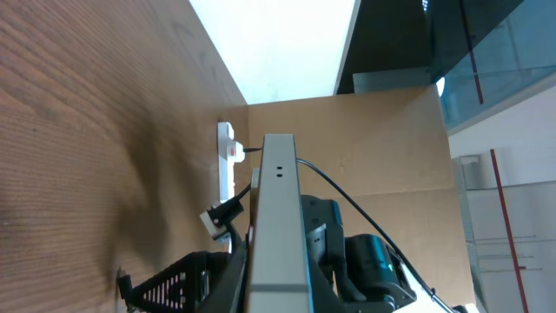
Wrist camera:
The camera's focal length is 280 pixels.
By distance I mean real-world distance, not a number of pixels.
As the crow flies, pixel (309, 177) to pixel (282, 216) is 99.7 cm.
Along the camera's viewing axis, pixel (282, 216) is 8.9 cm out.
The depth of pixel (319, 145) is 111.6 cm.
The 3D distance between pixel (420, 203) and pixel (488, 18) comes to 61.2 cm.
